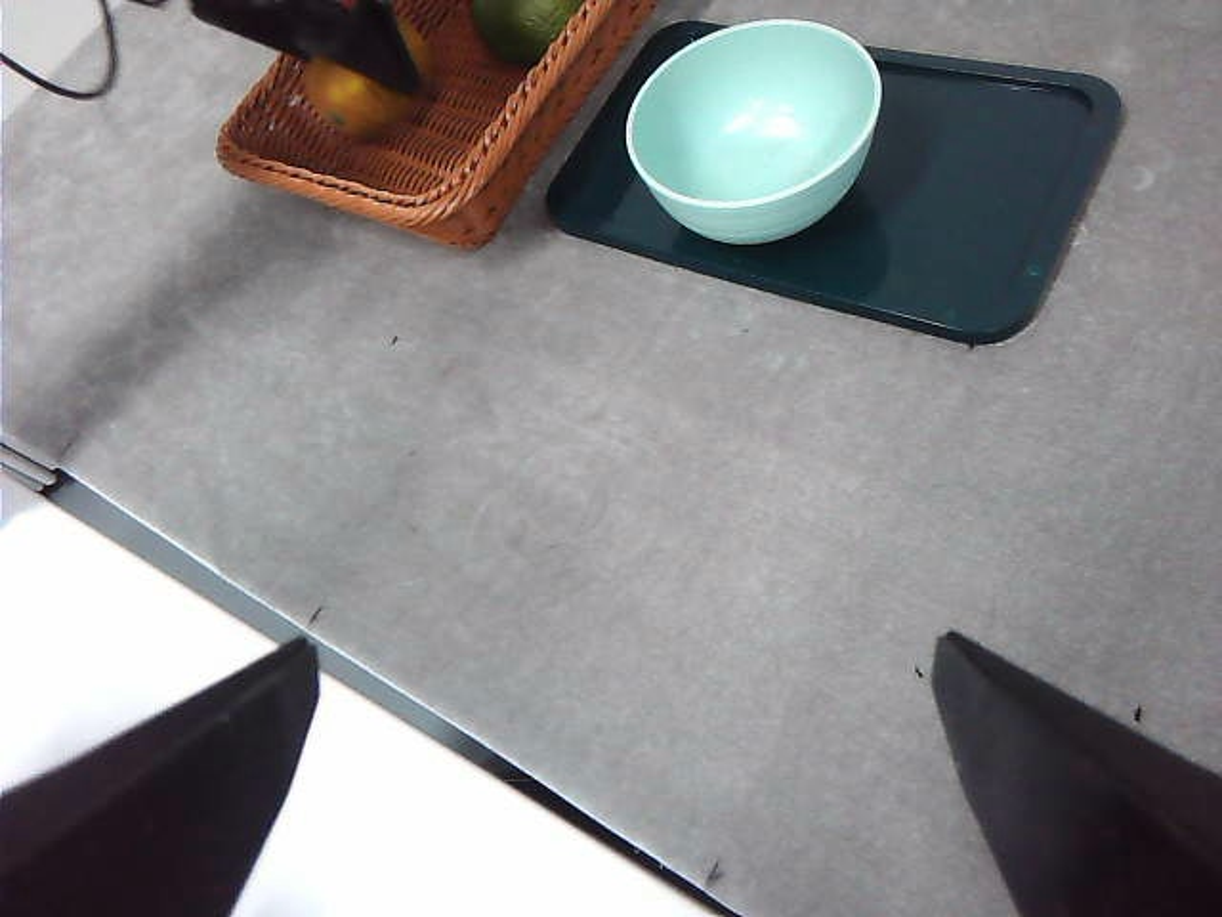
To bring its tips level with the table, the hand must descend 23.1 centimeters.
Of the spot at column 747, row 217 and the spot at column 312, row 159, the spot at column 747, row 217 is higher.
